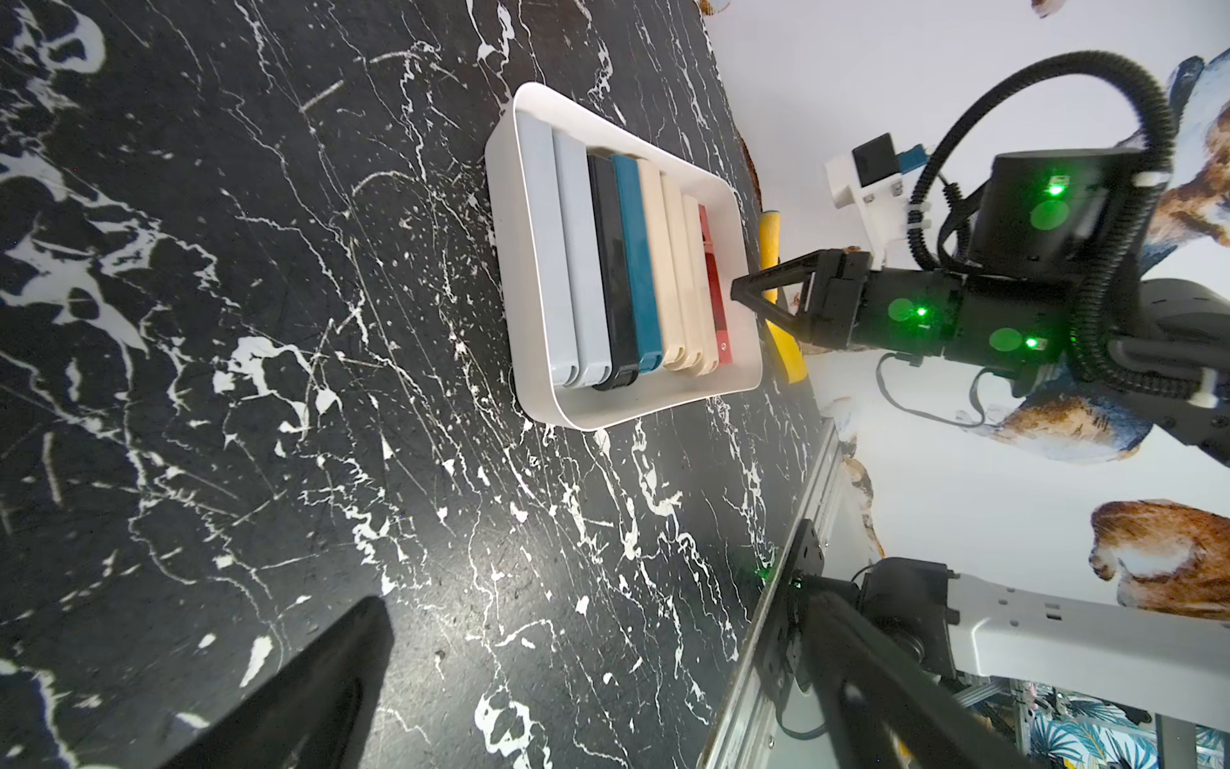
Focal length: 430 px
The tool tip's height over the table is 0.139 m.
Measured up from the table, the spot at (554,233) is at 0.038 m.
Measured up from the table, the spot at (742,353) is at 0.030 m.
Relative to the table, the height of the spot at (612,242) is 0.039 m.
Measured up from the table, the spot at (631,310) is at 0.038 m.
